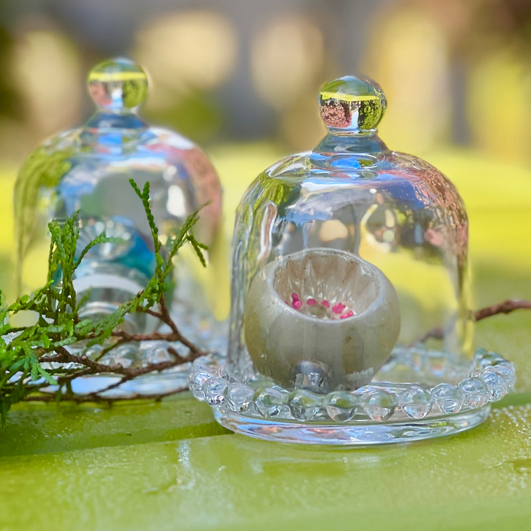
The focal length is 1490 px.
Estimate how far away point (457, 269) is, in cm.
49.1
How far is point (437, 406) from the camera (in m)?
0.443
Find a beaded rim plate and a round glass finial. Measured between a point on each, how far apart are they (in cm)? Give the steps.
Beaded rim plate: pixel (360, 404), depth ≈ 43.7 cm
Round glass finial: pixel (352, 104), depth ≈ 45.7 cm
Difference across the image ≈ 9.0 cm
Depth difference = 45.7 - 43.7 = 2.0 cm
Total distance = √(difference across the image² + depth difference²) = √(9.0² + 2.0²) = 9.2 cm
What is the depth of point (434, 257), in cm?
49.1
